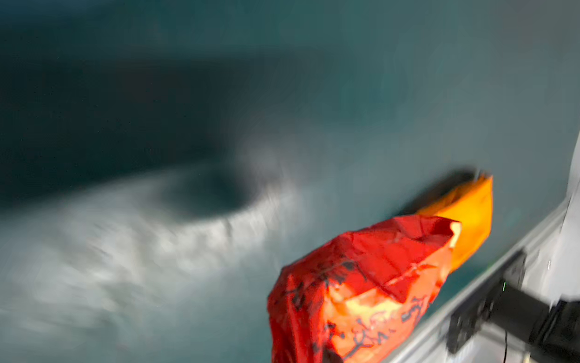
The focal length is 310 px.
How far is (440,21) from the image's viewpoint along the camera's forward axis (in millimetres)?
198

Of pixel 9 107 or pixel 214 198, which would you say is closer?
pixel 9 107

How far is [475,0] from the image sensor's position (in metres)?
0.212

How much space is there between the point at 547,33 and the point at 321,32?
283 mm

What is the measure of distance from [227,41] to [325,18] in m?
0.051

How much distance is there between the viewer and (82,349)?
0.435ft

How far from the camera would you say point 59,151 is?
0.112 meters

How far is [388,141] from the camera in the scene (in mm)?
201

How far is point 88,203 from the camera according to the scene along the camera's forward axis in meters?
0.120

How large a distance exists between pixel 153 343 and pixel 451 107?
0.239m

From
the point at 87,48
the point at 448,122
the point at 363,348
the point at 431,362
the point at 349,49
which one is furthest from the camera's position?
the point at 431,362

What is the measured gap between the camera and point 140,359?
148 mm

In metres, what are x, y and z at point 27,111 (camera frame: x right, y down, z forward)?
(-0.079, -0.019, 0.105)

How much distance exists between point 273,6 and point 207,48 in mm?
34

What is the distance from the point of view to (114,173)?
0.122 metres

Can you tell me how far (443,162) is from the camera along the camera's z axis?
247 millimetres

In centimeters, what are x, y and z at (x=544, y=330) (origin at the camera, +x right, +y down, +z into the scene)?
(31.1, 16.9, 34.2)

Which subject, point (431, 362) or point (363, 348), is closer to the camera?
point (363, 348)

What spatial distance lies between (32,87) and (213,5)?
0.064m

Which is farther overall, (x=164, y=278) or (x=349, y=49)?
(x=349, y=49)

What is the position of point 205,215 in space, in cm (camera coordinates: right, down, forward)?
(-3.7, 1.5, 14.6)

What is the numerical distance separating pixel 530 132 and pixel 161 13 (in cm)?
38.7

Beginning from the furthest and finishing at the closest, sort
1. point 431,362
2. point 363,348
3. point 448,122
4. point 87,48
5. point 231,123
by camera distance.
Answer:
1. point 431,362
2. point 448,122
3. point 231,123
4. point 87,48
5. point 363,348
